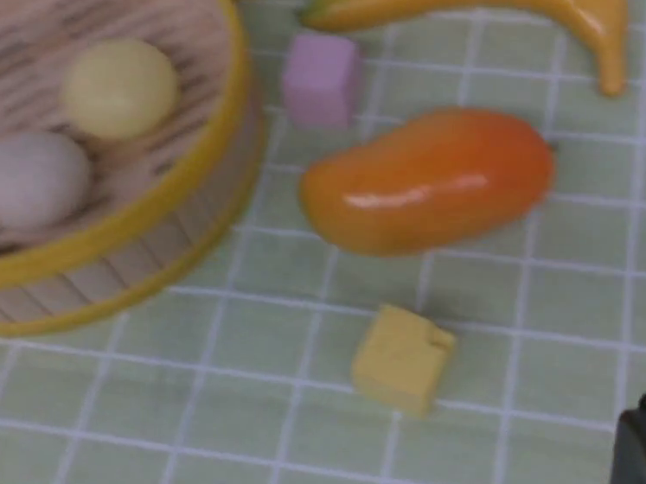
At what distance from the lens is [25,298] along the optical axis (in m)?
0.366

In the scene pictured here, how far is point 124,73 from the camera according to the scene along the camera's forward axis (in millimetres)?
397

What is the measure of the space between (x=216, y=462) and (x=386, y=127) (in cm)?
20.0

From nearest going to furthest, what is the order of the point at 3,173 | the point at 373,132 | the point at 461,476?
the point at 461,476 < the point at 3,173 < the point at 373,132

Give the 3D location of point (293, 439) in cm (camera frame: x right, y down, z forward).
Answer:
(-1.3, 9.0, 35.3)

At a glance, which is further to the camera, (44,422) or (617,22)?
(617,22)

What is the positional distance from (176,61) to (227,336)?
159 mm

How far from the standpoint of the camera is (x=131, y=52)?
0.404 metres

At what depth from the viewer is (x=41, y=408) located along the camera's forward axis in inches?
14.93

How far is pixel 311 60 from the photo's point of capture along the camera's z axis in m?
0.418

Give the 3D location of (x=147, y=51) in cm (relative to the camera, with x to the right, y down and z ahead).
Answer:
(-8.8, -9.6, 40.6)

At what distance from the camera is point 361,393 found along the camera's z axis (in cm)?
35.5

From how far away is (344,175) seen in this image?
36.4 cm

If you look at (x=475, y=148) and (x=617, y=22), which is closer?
(x=475, y=148)

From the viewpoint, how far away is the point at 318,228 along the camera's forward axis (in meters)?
0.377

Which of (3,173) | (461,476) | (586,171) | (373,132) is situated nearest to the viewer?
(461,476)

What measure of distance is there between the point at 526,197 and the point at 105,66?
21.6 centimetres

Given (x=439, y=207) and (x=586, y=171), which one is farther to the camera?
(x=586, y=171)

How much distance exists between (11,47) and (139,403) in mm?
226

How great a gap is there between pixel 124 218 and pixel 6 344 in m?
0.108

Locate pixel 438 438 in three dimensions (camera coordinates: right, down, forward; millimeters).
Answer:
(52, 88, 344)

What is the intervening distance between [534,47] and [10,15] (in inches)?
11.79

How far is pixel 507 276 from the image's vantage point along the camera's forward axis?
1.242 ft
